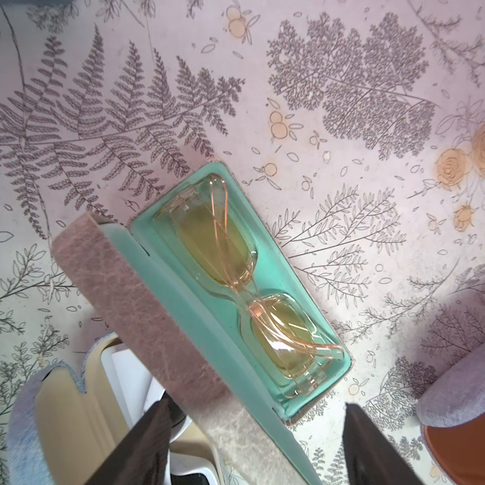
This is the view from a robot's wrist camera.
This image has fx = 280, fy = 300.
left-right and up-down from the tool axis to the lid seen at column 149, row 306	39 millimetres to the left and 29 millimetres up
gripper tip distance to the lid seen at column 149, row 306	52 millimetres
